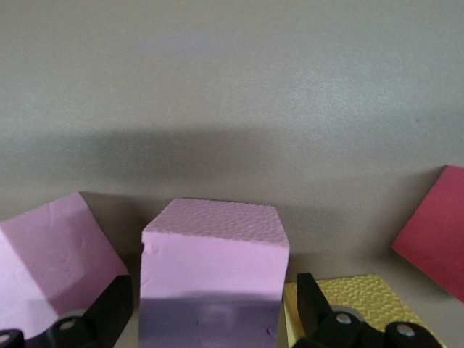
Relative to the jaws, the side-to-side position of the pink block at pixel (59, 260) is 7.6 centimetres left.
